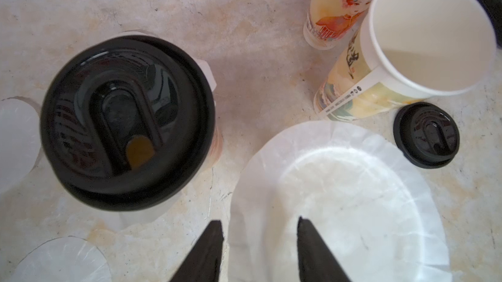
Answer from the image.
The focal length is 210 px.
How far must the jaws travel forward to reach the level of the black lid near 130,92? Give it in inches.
about 1.2 in
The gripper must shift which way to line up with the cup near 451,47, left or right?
right
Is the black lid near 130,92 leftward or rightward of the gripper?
left
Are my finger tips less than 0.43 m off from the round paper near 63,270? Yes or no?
yes
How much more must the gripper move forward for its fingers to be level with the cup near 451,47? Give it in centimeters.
about 10.8 cm
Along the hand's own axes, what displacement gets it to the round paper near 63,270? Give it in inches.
left: 9.0 in, then down: 6.8 in, then forward: 2.9 in
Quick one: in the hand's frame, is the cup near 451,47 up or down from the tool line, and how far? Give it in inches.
up: 2.3 in
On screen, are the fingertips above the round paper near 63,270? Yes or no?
yes
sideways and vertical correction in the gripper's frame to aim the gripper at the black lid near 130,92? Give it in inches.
left: 2.4 in, then up: 2.1 in
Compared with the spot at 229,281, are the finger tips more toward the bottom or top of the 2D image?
top
